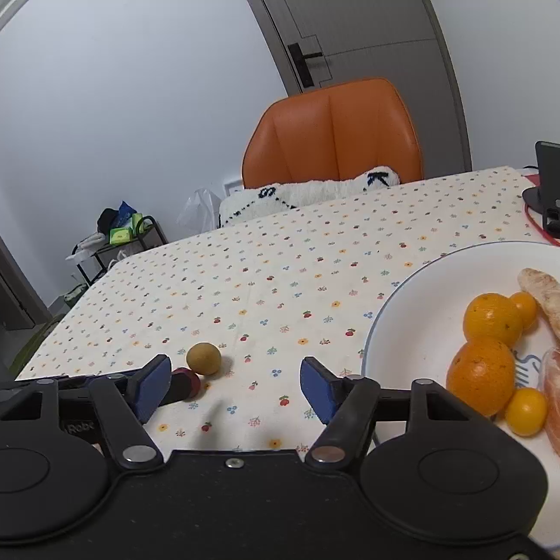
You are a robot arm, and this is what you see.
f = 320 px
**If the brownish-green round fruit @ (202, 356) and the orange @ (480, 378) got mixed up and traded places, where would the brownish-green round fruit @ (202, 356) sit relative to the orange @ (480, 378) afterward, right or left?
Options: left | right**
right

**If you counted objects on each side of the photo's vertical midline, which side's count, right or left, would leave out the orange @ (480, 378)?
Options: left | right**
left

**If a pan meant to centre the white bowl @ (415, 335) went the wrong way, which edge of the view would the white bowl @ (415, 335) drift toward, left or right?
Options: left | right**
right

